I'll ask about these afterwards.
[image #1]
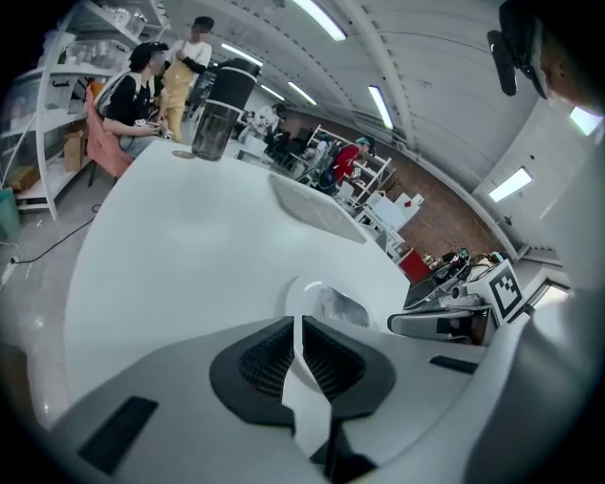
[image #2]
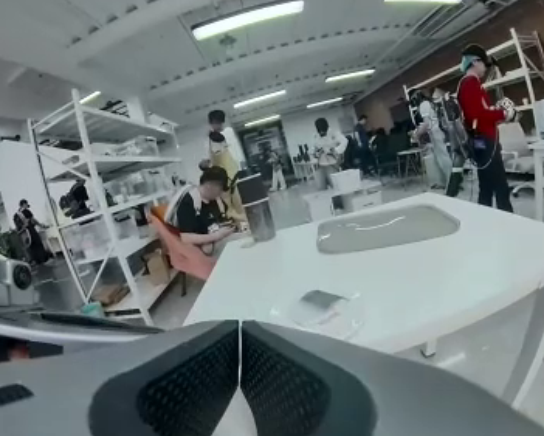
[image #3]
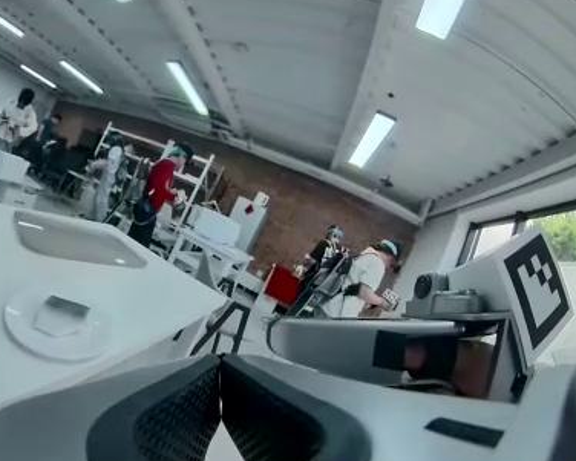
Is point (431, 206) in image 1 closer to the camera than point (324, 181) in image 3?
Yes
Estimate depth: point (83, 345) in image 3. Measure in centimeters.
19 centimetres
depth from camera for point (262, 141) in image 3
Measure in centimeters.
462 centimetres
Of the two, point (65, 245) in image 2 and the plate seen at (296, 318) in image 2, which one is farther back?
Point (65, 245) in image 2
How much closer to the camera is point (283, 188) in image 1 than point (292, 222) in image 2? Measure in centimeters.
323 centimetres
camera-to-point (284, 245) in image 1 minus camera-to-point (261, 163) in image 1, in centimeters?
-224 centimetres
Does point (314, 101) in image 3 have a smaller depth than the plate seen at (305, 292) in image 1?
No
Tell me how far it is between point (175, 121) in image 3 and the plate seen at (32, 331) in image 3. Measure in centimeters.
526 centimetres
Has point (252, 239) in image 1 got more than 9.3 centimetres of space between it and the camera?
Yes
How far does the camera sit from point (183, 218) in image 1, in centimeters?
15 centimetres
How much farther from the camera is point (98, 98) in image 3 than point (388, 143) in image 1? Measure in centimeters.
62 centimetres
